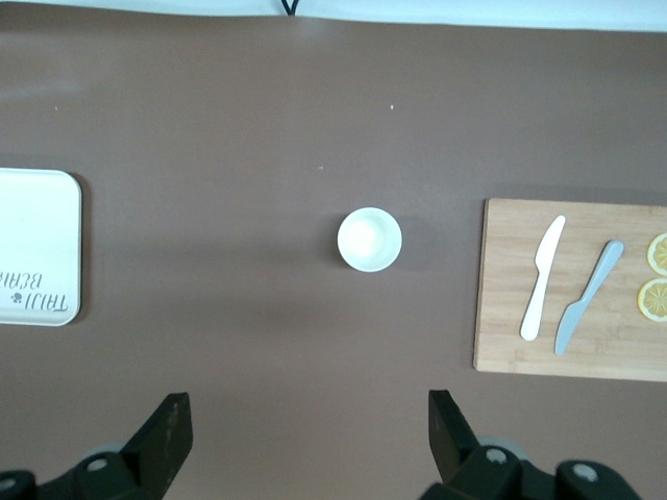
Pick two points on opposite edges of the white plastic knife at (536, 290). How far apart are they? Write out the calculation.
True size ≈ 16.6 cm
Opposite edges: (525, 338), (555, 219)
Size in the image = sqrt((555 - 525)^2 + (338 - 219)^2) = 123 px
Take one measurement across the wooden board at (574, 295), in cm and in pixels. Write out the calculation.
True size ≈ 23.5 cm
Opposite edges: (570, 375), (579, 203)
Size in the image = sqrt((579 - 570)^2 + (375 - 203)^2) = 172 px
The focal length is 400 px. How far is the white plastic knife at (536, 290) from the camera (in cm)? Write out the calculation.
Distance = focal length * true size / size in the image = 400 * 16.6 / 123 = 54.0 cm
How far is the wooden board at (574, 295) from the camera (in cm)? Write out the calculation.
Distance = focal length * true size / size in the image = 400 * 23.5 / 172 = 54.7 cm
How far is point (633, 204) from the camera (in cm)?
54.7
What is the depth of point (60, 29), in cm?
55.7
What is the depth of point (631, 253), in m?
0.536
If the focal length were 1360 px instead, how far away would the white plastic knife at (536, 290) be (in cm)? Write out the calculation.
Distance = focal length * true size / size in the image = 1360 * 16.6 / 123 = 183.5 cm
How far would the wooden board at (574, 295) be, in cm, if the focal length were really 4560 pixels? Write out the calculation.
Distance = focal length * true size / size in the image = 4560 * 23.5 / 172 = 623.0 cm
